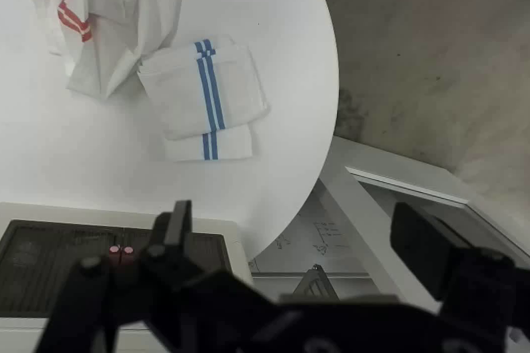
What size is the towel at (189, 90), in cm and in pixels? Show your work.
Physical size: about 16.6 cm
Opposite edges: (152, 103), (254, 70)
Size in pixels = sqrt((254 - 152)^2 + (103 - 70)^2) = 107 px
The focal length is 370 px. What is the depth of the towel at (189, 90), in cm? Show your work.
Distance = focal length * physical size / size in pixels = 370 * 16.6 / 107 = 57.4 cm
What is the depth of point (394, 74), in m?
1.314
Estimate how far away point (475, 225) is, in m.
1.263
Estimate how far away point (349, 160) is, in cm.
131.6
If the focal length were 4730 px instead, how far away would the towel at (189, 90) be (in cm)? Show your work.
Distance = focal length * physical size / size in pixels = 4730 * 16.6 / 107 = 733.8 cm
